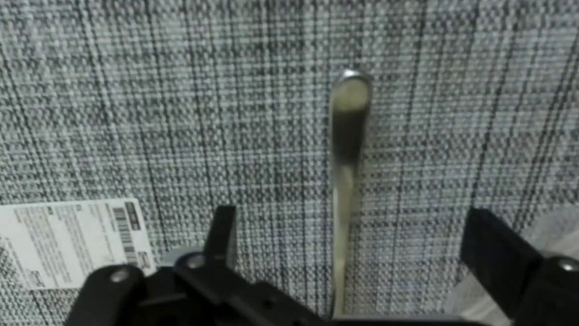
Seen from the camera, the point at [378, 17] lies at a depth of 13 cm.
The camera's distance to the point at [183, 139] comes out to 15 cm.
The distance between the lens and the point at [173, 48] is 14 cm.
The point at [478, 137] appears at a camera distance of 15 cm.
The camera sees the point at [564, 108] at a depth of 15 cm.
The distance from the camera to the point at [381, 224] is 17 cm.
